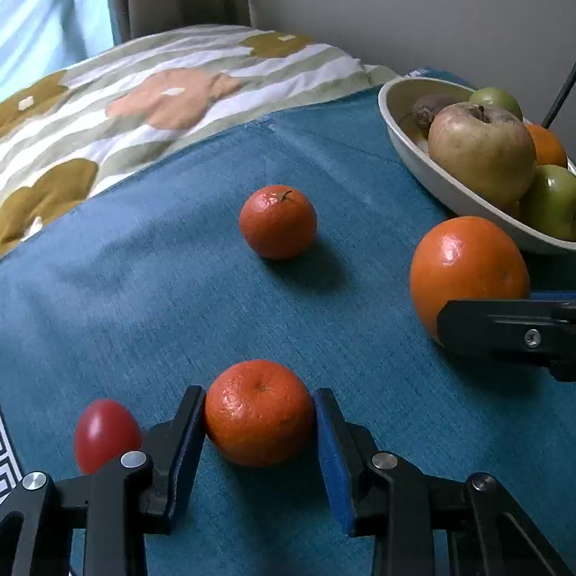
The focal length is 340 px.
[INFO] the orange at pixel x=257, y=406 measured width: 35 mm.
